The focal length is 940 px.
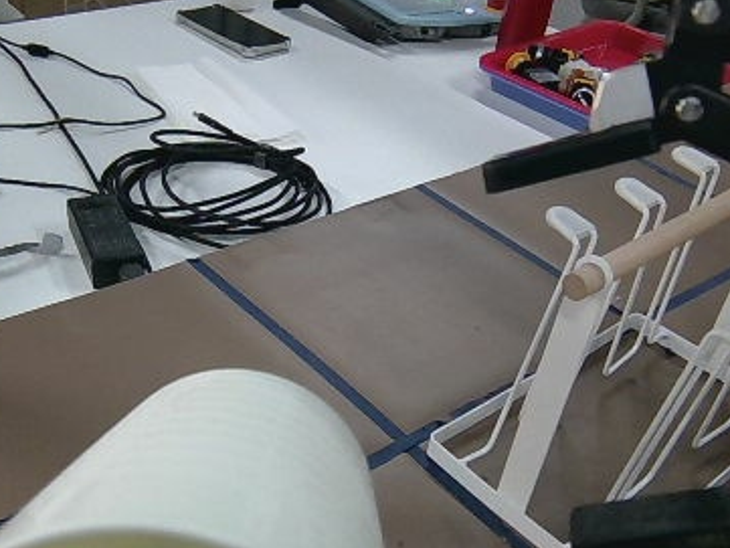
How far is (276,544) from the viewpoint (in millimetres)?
125

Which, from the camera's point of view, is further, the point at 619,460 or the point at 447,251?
the point at 447,251

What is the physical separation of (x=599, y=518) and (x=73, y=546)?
122 millimetres

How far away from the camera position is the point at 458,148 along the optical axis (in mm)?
1093

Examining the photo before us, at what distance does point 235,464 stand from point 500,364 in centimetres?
52.3

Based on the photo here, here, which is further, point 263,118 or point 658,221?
point 263,118

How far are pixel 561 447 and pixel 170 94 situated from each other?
710mm

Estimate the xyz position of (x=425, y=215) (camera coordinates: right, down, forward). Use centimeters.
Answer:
(5.2, -5.0, 81.4)

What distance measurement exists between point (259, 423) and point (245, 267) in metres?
0.550

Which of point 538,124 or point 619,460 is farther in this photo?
point 538,124

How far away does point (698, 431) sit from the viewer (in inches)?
24.28

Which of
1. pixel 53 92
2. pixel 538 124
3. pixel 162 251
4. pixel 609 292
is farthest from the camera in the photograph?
pixel 538 124

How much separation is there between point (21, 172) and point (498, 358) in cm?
53.7

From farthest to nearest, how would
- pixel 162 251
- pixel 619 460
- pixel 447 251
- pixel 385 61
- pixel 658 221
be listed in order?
1. pixel 385 61
2. pixel 162 251
3. pixel 447 251
4. pixel 619 460
5. pixel 658 221

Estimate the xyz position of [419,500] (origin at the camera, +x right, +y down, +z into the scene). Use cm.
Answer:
(3.2, 13.1, 53.8)

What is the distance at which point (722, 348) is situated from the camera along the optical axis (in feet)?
1.484

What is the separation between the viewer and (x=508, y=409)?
1.814ft

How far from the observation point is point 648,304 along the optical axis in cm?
72.7

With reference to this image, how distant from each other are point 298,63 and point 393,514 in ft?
2.737

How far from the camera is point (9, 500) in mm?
497

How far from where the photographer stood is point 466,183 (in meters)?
0.870

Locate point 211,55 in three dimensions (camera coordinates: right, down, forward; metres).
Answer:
(-0.199, -0.282, 1.225)

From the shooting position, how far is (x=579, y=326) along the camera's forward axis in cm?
44.9
